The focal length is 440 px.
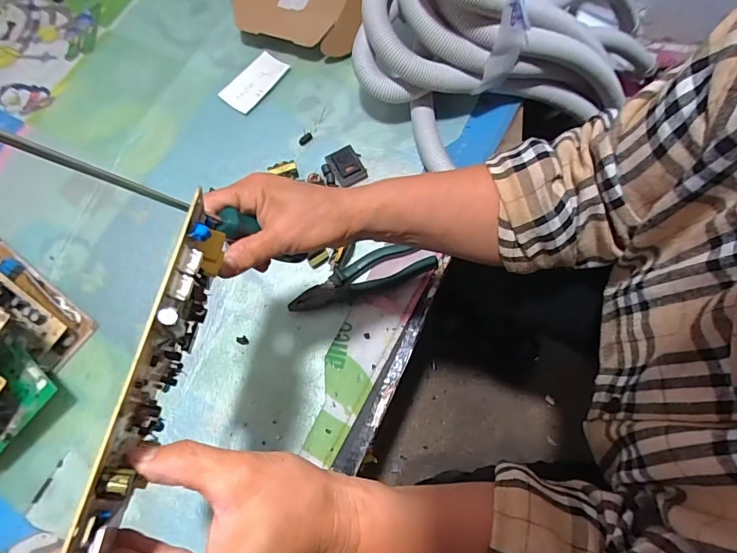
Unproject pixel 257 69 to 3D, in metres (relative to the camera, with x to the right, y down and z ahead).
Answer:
(-0.173, -0.323, 0.691)

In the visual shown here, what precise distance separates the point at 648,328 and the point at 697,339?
6.6cm

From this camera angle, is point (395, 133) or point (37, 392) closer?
point (37, 392)

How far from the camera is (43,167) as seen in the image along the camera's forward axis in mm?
639

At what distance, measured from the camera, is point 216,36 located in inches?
28.27

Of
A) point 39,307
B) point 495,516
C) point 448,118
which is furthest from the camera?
point 448,118

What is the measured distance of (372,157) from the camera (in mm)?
635

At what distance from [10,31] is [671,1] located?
3.962 feet

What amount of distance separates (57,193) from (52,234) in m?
0.060

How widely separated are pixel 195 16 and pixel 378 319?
578 mm

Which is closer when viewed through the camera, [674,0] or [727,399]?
[727,399]

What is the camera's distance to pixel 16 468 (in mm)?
535

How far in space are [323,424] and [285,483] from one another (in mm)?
314

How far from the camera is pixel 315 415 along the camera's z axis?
537mm

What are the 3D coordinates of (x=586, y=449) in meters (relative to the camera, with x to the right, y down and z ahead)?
(0.369, 0.294, 0.751)

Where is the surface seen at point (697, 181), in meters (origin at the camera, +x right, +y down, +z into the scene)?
(0.189, -0.055, 0.255)

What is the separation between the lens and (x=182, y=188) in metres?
0.630

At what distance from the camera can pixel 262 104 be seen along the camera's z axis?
673mm

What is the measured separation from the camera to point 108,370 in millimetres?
564

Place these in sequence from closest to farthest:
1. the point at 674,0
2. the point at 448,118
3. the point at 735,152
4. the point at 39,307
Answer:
the point at 735,152, the point at 39,307, the point at 448,118, the point at 674,0

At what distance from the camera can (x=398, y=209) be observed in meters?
0.349

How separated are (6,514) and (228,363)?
0.299 m

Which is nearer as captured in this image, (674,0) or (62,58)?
(62,58)
